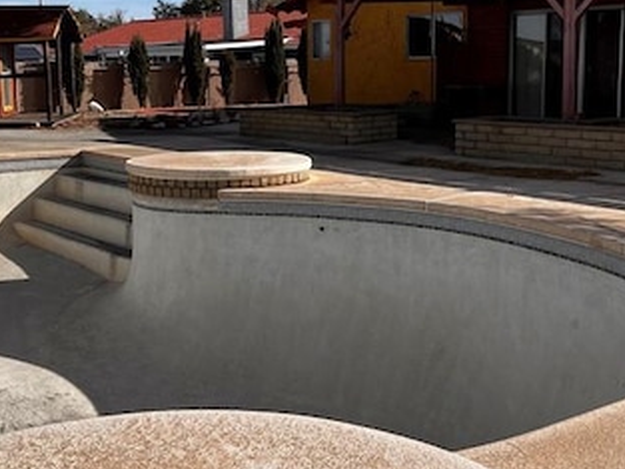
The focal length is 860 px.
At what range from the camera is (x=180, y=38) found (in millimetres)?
40555

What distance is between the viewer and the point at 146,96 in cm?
2719

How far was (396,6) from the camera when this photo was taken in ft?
59.7

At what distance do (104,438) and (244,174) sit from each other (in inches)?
222

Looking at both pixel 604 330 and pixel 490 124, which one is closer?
pixel 604 330

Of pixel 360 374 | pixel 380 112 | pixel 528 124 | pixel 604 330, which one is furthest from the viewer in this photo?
pixel 380 112

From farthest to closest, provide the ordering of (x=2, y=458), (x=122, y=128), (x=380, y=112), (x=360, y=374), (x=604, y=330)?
(x=122, y=128) → (x=380, y=112) → (x=360, y=374) → (x=604, y=330) → (x=2, y=458)

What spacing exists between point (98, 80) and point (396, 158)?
17768mm

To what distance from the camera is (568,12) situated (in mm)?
11108

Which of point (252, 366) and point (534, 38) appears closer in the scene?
point (252, 366)

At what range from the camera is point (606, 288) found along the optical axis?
5.85 meters

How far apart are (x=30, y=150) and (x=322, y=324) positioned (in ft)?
23.5

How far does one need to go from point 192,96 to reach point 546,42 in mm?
14147

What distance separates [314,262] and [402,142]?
20.6ft

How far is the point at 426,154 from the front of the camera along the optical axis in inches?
469

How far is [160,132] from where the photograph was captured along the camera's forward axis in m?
17.8

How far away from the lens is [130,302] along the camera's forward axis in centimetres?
859

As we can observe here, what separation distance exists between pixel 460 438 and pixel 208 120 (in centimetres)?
1510

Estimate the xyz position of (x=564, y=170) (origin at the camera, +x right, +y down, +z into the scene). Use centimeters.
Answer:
(291, -75, 1002)

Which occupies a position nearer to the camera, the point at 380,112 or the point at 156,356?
the point at 156,356

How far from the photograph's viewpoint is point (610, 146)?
407 inches

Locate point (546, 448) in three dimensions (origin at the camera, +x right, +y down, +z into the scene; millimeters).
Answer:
(766, 697, 2913)

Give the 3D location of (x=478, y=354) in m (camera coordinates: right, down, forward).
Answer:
(1.20, 0.86, 6.38)
